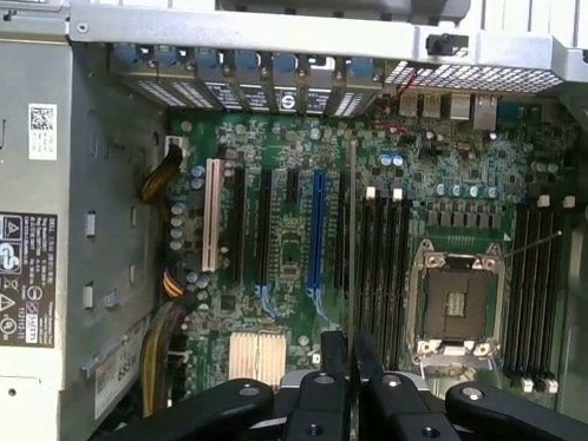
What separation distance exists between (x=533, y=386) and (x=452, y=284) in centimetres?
10.5

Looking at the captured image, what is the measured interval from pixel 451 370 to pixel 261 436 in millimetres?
314

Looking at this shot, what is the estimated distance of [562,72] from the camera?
0.733 ft

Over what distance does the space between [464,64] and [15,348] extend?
25.2 cm

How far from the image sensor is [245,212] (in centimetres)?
36.5

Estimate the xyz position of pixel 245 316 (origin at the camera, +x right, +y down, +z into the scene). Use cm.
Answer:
(-3.9, 7.6, 37.1)

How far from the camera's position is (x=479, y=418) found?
9.6cm

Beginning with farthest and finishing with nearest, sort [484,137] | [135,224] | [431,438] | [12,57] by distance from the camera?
[484,137] → [135,224] → [12,57] → [431,438]

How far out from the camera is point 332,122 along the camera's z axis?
0.363 metres

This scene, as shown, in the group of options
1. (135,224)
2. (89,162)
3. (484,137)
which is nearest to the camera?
(89,162)

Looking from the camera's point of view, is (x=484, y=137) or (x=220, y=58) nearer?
(x=220, y=58)

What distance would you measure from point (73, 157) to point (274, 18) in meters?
0.115

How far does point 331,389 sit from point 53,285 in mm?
170

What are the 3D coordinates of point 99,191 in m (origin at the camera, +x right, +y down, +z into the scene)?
(-0.106, -0.016, 0.256)

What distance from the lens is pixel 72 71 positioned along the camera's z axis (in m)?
0.216

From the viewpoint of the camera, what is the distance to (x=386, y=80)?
261 millimetres

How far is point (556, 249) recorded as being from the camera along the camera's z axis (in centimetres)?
36.5

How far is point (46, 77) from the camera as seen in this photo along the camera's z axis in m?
0.216

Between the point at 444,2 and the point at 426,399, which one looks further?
the point at 444,2

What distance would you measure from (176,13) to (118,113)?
8.7 centimetres

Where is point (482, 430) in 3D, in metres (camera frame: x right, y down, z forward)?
(0.040, 0.045, 0.098)

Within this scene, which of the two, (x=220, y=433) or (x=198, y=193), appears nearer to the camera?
(x=220, y=433)

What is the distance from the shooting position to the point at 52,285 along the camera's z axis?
22.4cm
